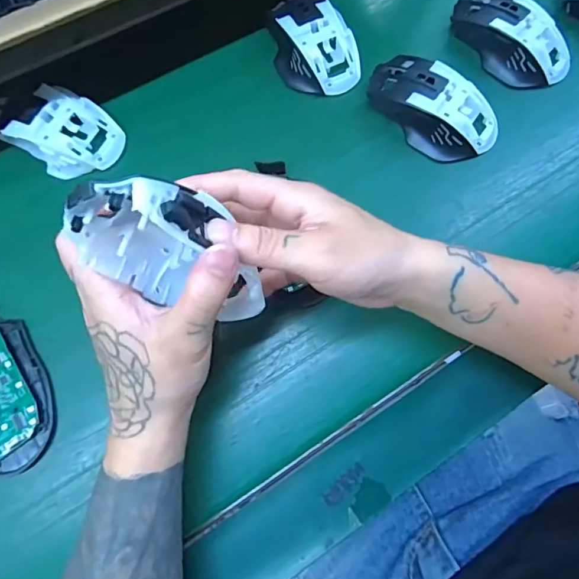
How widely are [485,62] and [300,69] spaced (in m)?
0.170

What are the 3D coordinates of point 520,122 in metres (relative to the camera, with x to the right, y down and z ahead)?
(0.203, -0.146, 0.379)

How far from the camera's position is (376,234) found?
25.1 cm

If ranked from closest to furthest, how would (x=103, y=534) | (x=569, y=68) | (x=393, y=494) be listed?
(x=103, y=534) < (x=393, y=494) < (x=569, y=68)

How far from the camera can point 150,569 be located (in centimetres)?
27.7

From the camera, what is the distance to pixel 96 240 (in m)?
0.249

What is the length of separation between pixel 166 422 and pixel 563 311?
0.234 meters

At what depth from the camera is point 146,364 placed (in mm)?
257

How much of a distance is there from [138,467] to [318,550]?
0.443 feet

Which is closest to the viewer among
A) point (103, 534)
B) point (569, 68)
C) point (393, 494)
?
point (103, 534)

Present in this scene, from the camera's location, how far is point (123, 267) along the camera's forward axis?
26.9cm

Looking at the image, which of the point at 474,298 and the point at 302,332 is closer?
the point at 474,298

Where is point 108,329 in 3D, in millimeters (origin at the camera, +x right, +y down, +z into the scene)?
(-93, 18, 259)

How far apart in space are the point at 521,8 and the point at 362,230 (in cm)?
29.2

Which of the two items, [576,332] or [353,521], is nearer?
[576,332]

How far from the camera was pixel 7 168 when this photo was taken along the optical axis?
39.3 centimetres

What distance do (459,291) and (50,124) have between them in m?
0.331

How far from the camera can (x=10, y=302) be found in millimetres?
372

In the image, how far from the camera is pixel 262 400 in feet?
1.150

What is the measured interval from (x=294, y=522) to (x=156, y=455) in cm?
11.7

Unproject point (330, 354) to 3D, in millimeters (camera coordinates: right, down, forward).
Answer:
(32, 45, 354)

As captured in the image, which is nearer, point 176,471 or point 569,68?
point 176,471

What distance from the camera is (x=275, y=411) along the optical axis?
1.145 ft
